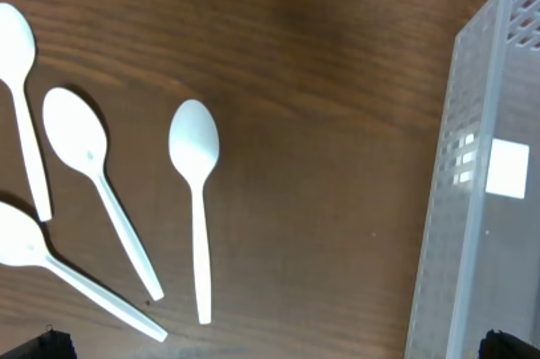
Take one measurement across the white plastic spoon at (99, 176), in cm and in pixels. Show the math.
Real span: about 15.4 cm
Edges: (50, 90), (154, 271)
Apparent span = sqrt((154 - 50)^2 + (271 - 90)^2) = 209 px
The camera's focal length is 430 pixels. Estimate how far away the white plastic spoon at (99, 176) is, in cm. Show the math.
Depth = focal length * real span / apparent span = 430 * 15.4 / 209 = 31.7 cm
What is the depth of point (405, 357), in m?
0.329
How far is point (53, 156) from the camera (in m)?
0.318
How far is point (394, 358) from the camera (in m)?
0.332
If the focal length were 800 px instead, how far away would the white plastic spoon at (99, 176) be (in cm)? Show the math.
Depth = focal length * real span / apparent span = 800 * 15.4 / 209 = 58.9 cm
